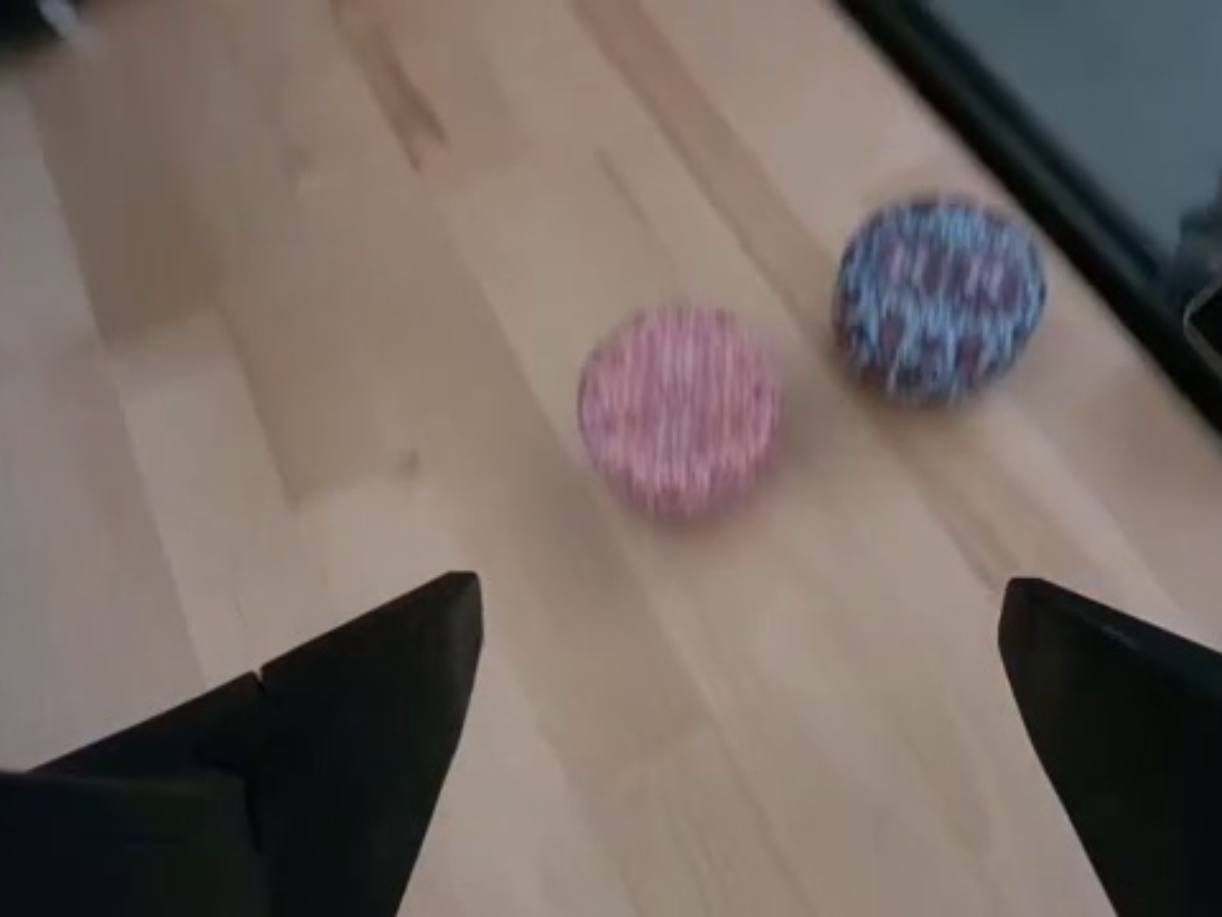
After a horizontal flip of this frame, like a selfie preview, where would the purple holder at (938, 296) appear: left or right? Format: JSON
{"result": "left"}
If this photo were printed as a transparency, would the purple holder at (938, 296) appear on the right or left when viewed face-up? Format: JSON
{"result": "right"}
